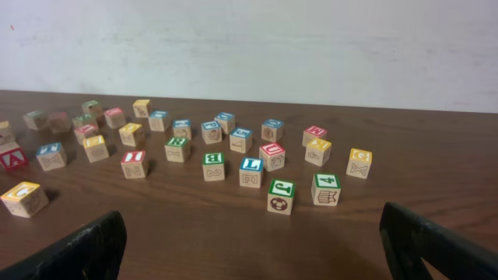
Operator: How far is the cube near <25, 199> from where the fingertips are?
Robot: Around 34.5 cm to the cube near <25, 199>.
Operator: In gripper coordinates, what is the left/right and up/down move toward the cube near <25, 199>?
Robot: Go 27.2 cm left and 12.4 cm down.
